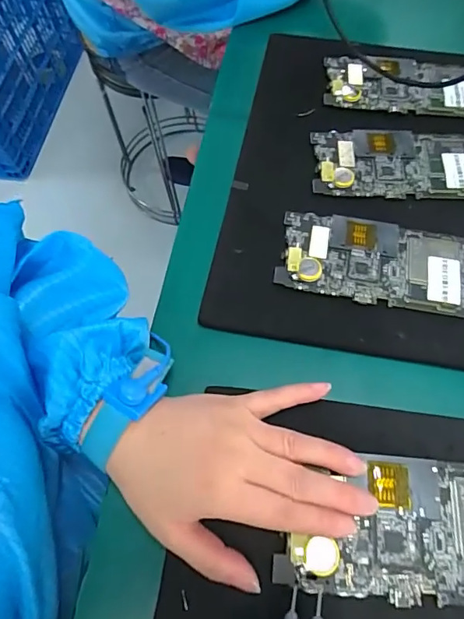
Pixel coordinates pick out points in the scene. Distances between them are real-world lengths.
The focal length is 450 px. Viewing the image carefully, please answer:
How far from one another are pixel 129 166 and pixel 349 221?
1.03 m

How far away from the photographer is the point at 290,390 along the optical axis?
0.951ft

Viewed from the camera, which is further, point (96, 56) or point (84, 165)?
point (84, 165)

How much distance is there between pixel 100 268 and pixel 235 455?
17.1 cm

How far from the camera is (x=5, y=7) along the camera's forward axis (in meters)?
1.17

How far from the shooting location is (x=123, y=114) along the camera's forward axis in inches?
43.30

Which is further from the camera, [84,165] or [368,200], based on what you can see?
[84,165]

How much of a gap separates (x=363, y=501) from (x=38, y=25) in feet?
5.10

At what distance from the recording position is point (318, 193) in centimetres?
38.1

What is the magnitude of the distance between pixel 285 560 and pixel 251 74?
434 millimetres

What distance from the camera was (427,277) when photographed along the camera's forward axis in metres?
0.34

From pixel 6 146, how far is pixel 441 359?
1.26m

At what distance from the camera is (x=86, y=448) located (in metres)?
0.29

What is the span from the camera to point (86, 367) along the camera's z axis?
29.0cm

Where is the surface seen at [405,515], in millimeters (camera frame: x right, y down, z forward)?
(104, 119, 271)

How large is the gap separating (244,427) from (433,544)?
127 mm

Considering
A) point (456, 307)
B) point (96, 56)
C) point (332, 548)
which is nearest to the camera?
point (332, 548)

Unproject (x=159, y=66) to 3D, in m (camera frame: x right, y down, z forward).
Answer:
(-0.115, -0.404, 0.715)

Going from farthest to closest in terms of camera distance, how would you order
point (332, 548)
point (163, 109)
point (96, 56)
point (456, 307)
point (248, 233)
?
point (163, 109), point (96, 56), point (248, 233), point (456, 307), point (332, 548)

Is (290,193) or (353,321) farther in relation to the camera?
(290,193)

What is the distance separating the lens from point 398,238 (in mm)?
358

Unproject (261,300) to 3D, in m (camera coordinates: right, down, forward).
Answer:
(0.026, -0.009, 0.351)

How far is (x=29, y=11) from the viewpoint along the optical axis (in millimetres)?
1258
